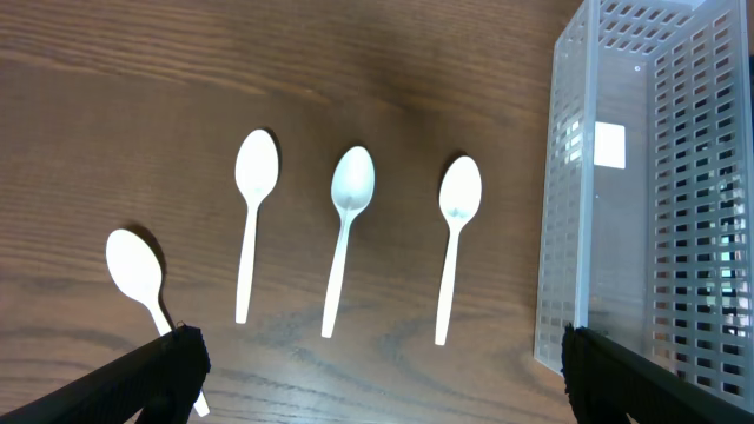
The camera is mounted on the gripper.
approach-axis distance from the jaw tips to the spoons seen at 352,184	245 mm
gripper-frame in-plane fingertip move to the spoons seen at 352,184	left: 24 mm and down: 55 mm
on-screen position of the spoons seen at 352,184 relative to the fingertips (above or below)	above
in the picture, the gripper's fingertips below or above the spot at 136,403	above
